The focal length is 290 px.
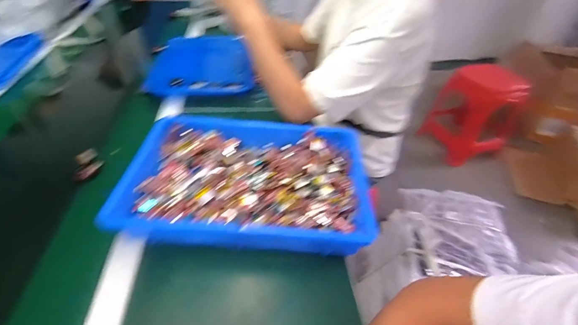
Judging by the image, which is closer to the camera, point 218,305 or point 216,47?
point 218,305

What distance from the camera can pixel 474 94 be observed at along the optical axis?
146.3cm

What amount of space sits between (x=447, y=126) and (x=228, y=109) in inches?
53.51

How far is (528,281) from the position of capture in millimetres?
270

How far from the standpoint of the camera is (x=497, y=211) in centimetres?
108.5

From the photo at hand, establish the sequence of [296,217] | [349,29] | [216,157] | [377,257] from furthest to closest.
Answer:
[377,257] > [349,29] > [216,157] > [296,217]

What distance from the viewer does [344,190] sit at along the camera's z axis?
496 mm

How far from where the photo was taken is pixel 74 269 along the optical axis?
44.8cm

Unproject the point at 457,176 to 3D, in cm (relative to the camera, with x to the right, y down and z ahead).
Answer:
(92.8, 8.0, 164.0)

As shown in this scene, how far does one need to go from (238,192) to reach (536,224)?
1529 mm

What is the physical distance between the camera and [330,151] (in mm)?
537

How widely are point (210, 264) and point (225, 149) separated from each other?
0.676ft

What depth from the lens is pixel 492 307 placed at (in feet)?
0.926

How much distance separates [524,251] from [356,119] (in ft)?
3.506

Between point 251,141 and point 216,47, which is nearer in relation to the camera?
point 251,141

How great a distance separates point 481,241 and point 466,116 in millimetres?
780

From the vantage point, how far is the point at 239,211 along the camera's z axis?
1.470 feet

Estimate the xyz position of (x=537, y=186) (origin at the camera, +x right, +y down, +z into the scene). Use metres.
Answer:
(1.212, 0.116, 1.456)

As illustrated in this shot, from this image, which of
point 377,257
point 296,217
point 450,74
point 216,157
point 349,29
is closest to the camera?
point 296,217

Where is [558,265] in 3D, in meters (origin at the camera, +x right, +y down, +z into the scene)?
(0.850, 0.324, 0.942)

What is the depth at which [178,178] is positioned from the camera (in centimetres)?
50.0

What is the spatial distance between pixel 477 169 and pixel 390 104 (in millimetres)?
1147

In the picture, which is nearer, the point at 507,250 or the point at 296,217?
the point at 296,217
